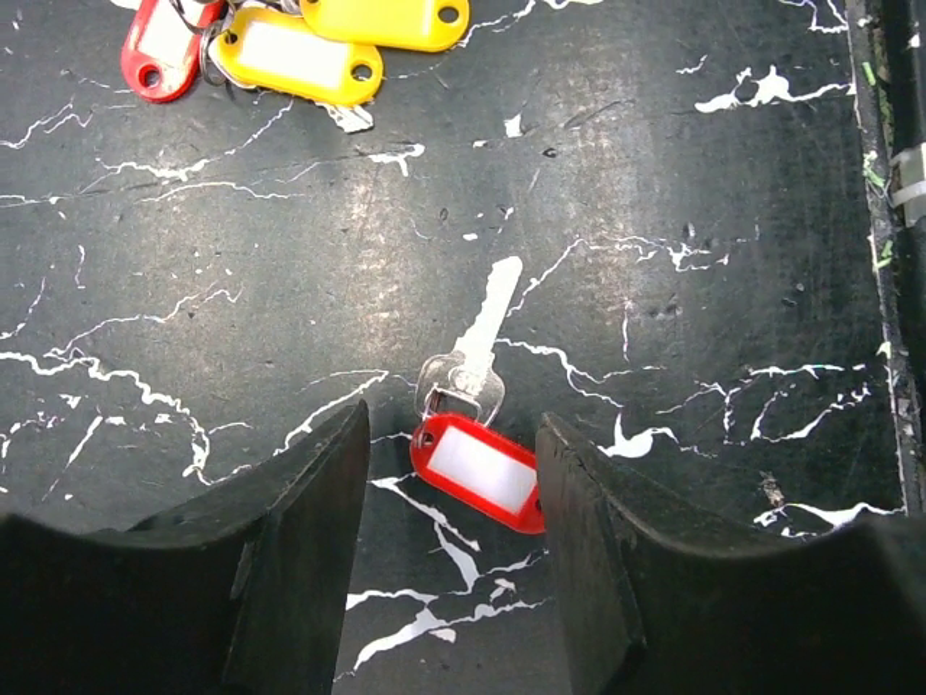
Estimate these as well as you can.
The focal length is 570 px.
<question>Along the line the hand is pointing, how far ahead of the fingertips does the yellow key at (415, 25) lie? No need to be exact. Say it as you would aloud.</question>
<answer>Nine centimetres</answer>
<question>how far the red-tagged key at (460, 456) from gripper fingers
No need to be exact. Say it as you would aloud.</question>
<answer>Two centimetres</answer>
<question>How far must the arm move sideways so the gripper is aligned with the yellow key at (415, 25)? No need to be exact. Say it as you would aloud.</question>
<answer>Left by one centimetre</answer>
